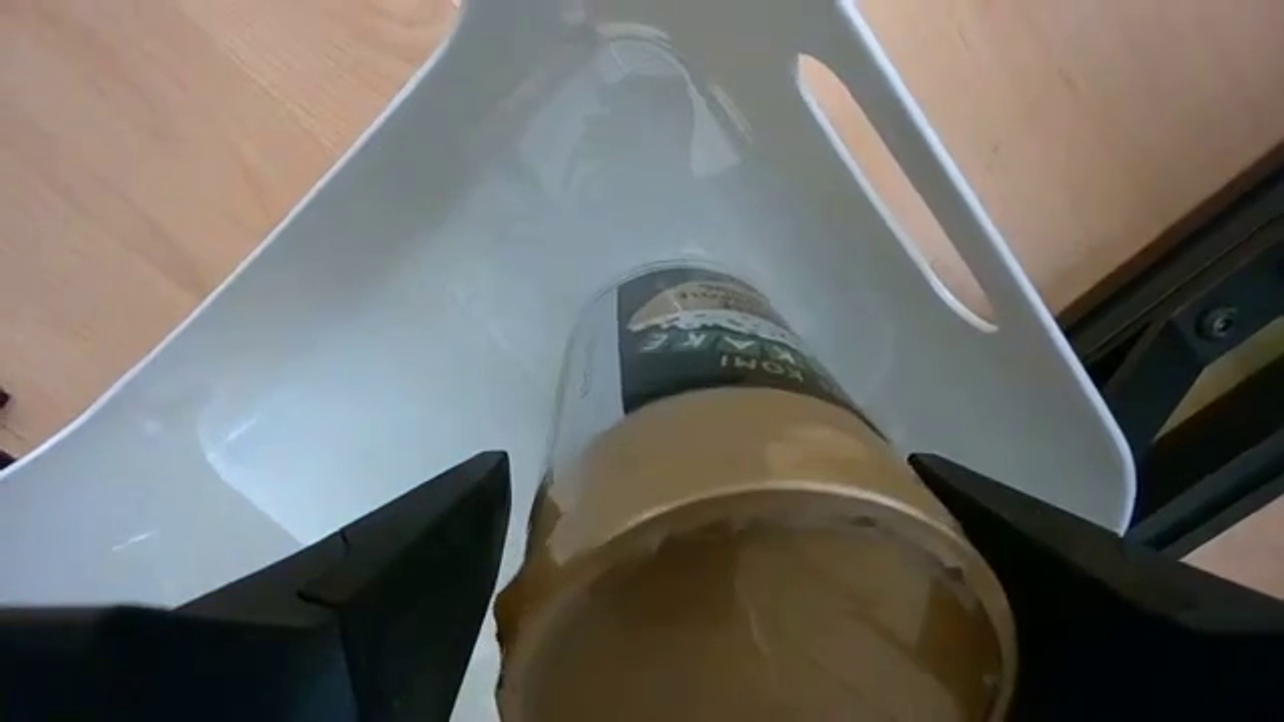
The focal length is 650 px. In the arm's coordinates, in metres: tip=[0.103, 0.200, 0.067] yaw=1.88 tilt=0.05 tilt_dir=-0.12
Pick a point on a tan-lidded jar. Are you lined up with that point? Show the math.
Tan-lidded jar: at (755, 582)
Where the gripper would land: (709, 473)
Offset right in the image ≈ 0.003 m
Offset up in the image ≈ 0.009 m, after correcting for the viewing angle (in raw pixels, the point is below the landing spot)
Image right, in the arm's axes = (cos(yaw), sin(yaw)) = (cos(1.88), sin(1.88)) = (-0.304, 0.953)
Image up, in the arm's axes = (-sin(yaw), cos(yaw)) = (-0.953, -0.304)
Move = offset right × image right + offset up × image up = 0.003 × (-0.304, 0.953) + 0.009 × (-0.953, -0.304) = (-0.009, 0.000) m
Target = tip + move = (0.103, 0.200) + (-0.009, 0.000) = (0.094, 0.200) m
Length of the move = √((-0.009)² + 0.000²) = 0.009 m
Lined up (within 0.02 m)? 0.009 < 0.02, so yes
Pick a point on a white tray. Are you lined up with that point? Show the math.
White tray: at (604, 141)
Where the gripper would land: (709, 473)
Offset right in the image ≈ -0.023 m
Offset up in the image ≈ 0.047 m
Image right, in the arm's axes = (cos(yaw), sin(yaw)) = (cos(1.88), sin(1.88)) = (-0.304, 0.953)
Image up, in the arm's axes = (-sin(yaw), cos(yaw)) = (-0.953, -0.304)
Move = offset right × image right + offset up × image up = -0.023 × (-0.304, 0.953) + 0.047 × (-0.953, -0.304) = (-0.038, -0.036) m
Target = tip + move = (0.103, 0.200) + (-0.038, -0.036) = (0.065, 0.164) m
Length of the move = √((-0.038)² + (-0.036)²) = 0.052 m
Lined up (within 0.02 m)? 0.052 ≥ 0.02, so no
